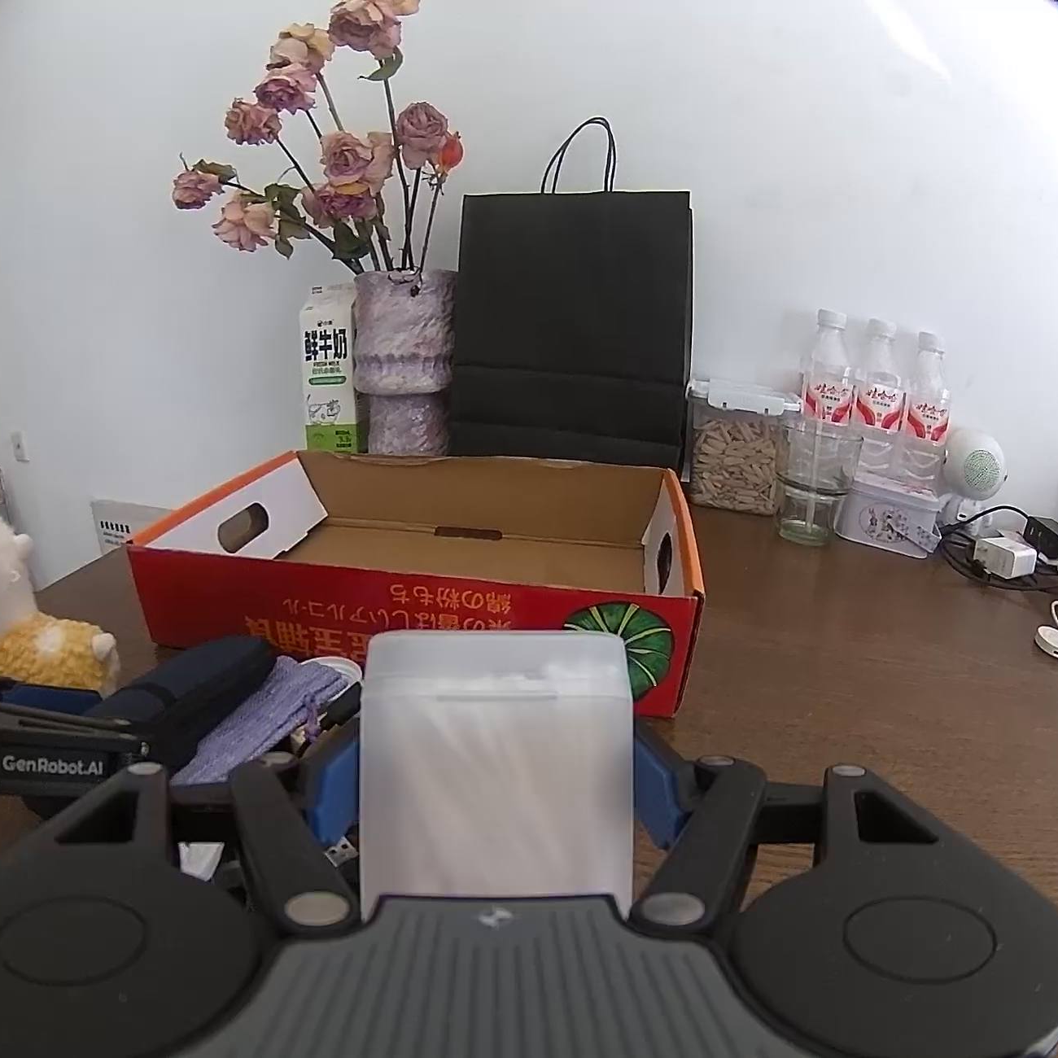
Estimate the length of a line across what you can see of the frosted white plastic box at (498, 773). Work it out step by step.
Real span ≈ 5.5 cm
Edge pixels: (360, 773), (632, 773)
Span in the image = 632 − 360 = 272 px
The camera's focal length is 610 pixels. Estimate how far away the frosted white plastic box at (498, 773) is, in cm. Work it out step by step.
Distance = focal length × real span ÷ span in the image = 610 × 5.5 ÷ 272 = 12.3 cm
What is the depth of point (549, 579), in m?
0.445
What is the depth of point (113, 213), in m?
0.832
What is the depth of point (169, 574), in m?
0.323
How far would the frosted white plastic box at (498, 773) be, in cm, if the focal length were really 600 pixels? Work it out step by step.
Distance = focal length × real span ÷ span in the image = 600 × 5.5 ÷ 272 = 12.1 cm
